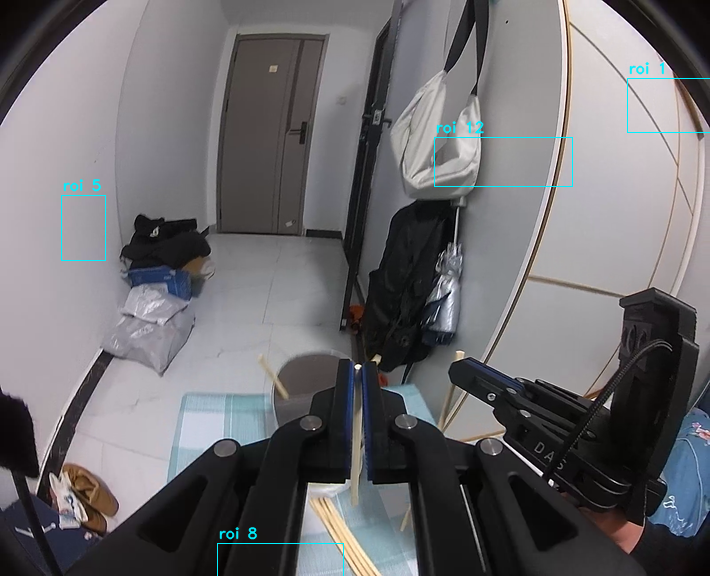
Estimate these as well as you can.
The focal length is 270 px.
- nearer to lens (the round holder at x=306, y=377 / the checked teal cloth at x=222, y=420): the round holder
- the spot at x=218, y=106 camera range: 173 cm
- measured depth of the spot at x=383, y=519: 29 cm
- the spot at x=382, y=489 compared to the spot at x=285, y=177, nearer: the spot at x=382, y=489
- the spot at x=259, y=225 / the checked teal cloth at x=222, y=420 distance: 240 cm
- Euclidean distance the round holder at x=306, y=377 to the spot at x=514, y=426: 25 cm
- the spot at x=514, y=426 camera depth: 11 cm
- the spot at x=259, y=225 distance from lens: 248 cm
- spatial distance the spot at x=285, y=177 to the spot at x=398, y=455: 259 cm
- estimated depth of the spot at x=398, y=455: 7 cm
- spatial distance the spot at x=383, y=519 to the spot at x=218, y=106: 278 cm
